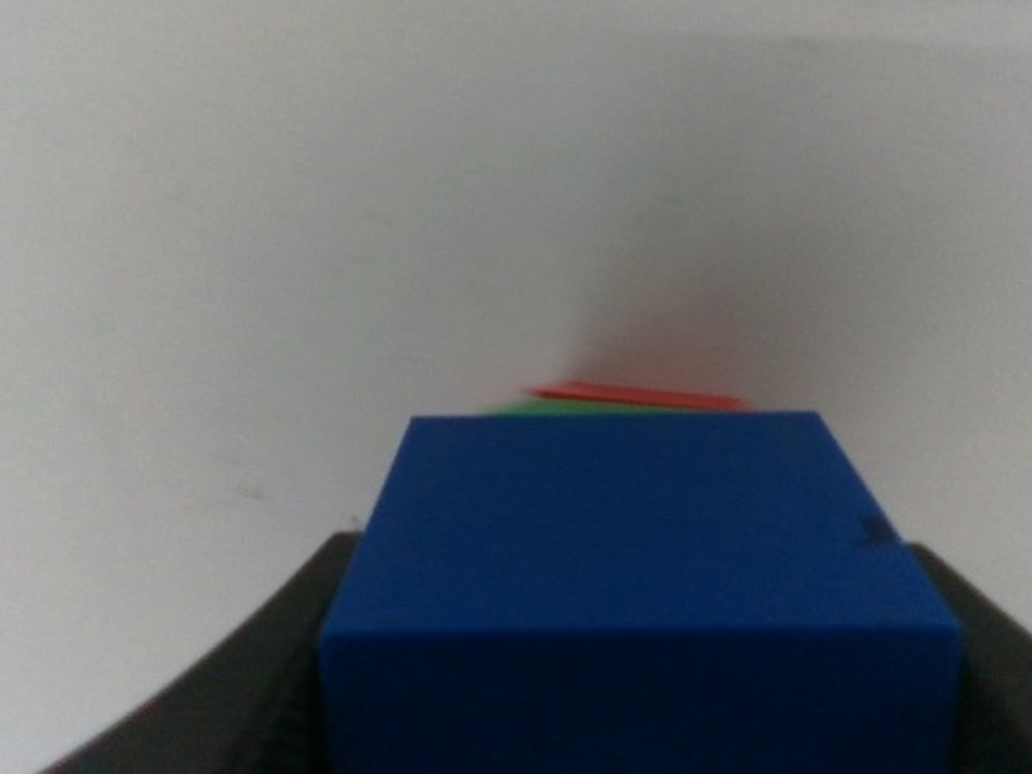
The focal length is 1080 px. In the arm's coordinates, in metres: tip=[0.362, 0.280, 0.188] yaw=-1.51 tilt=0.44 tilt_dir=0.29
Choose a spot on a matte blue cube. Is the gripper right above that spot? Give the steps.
Matte blue cube: at (641, 603)
Spot straight below the gripper: (609, 640)
Offset right in the picture ≈ 0.004 m
Offset up in the picture ≈ 0.004 m
Picture right, in the arm's axes = (cos(yaw), sin(yaw)) = (cos(-1.51), sin(-1.51)) = (0.061, -0.998)
Picture up, in the arm's axes = (-sin(yaw), cos(yaw)) = (0.998, 0.061)
Move = offset right * picture right + offset up * picture up = 0.004 * (0.061, -0.998) + 0.004 * (0.998, 0.061) = (0.004, -0.004) m
Target = tip + move = (0.362, 0.280) + (0.004, -0.004) = (0.366, 0.276) m
Distance to move = sqrt(0.004^2 + (-0.004)^2) = 0.006 m
Lined up (within 0.02 m)? 0.006 < 0.02, so yes
